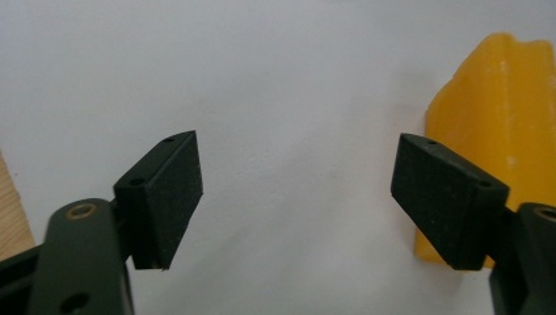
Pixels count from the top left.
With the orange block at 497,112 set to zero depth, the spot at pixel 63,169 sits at 1.8 inches.
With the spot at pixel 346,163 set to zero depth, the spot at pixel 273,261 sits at -1.1 inches.
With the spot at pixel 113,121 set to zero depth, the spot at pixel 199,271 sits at -1.4 inches.
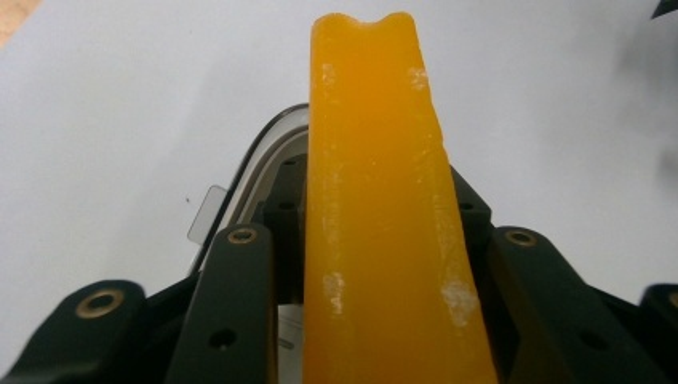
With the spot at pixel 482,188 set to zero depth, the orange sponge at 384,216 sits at -4.9 inches.
